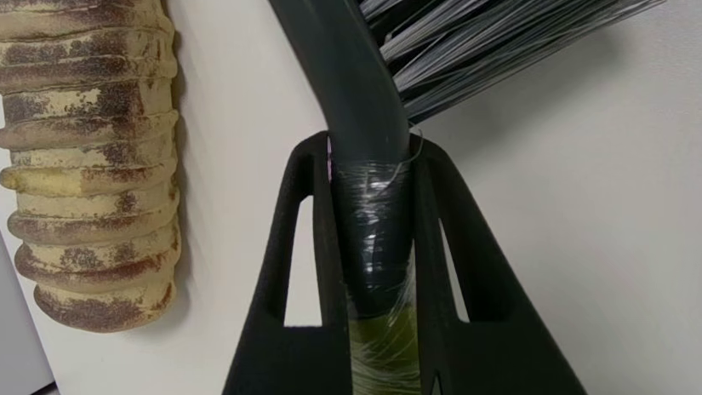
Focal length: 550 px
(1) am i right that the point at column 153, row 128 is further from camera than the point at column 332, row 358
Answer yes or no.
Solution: Yes
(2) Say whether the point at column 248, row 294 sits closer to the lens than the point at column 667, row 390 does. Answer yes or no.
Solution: No
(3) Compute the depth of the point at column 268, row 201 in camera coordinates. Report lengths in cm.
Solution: 19.7 cm
